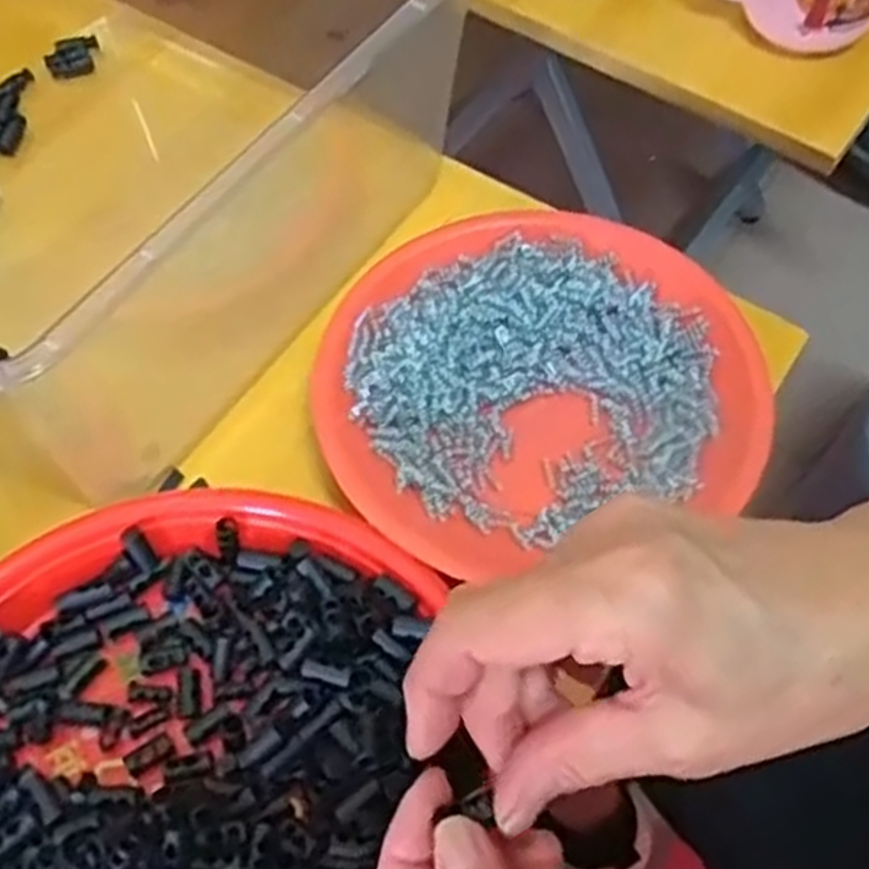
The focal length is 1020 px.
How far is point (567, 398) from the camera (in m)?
0.448
